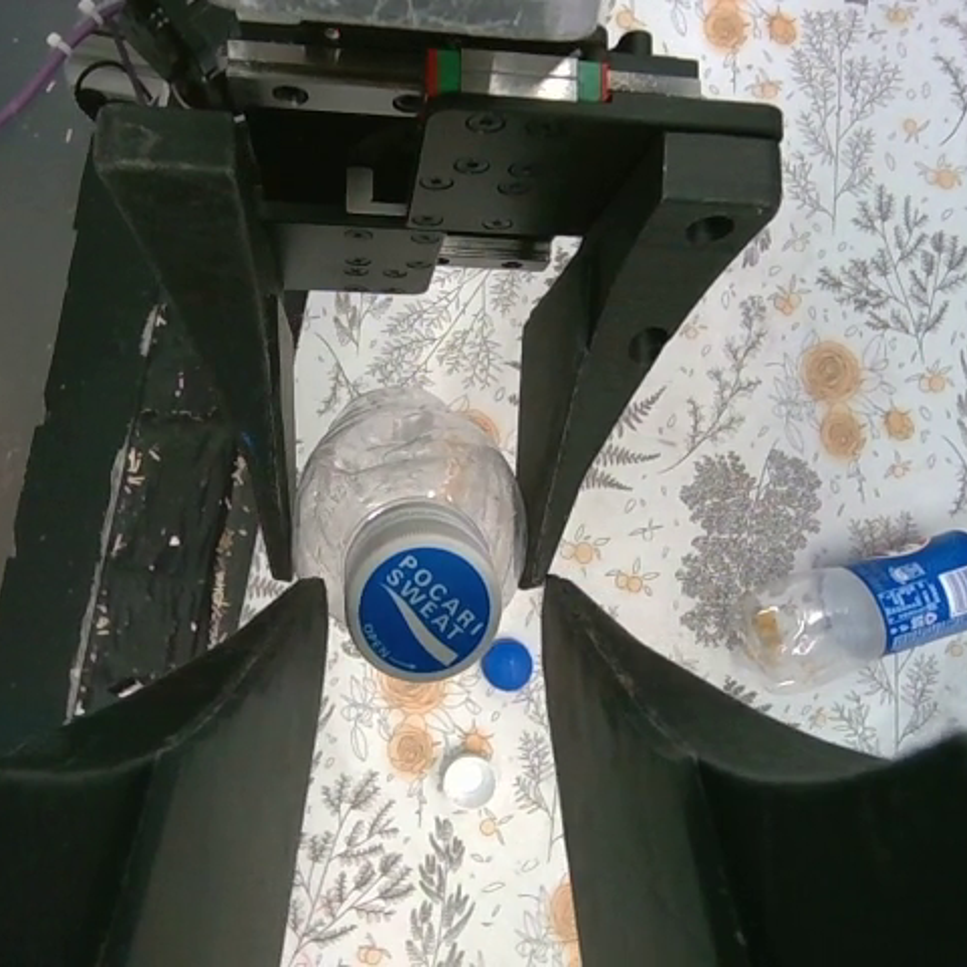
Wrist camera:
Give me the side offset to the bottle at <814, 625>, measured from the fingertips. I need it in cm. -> Around 21.4 centimeters to the right.
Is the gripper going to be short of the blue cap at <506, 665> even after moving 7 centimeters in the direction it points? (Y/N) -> Y
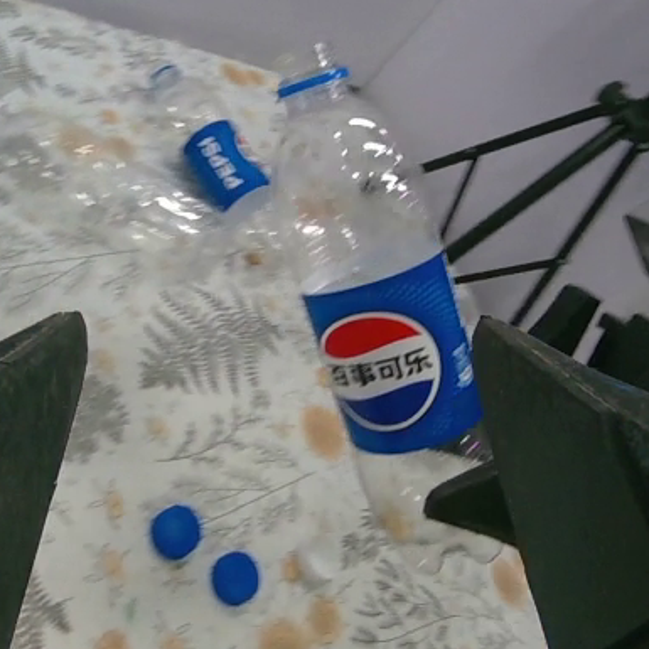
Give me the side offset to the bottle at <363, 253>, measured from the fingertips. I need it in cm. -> Around 3.2 centimeters to the right.
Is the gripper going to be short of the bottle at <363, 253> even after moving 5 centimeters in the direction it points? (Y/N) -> Y
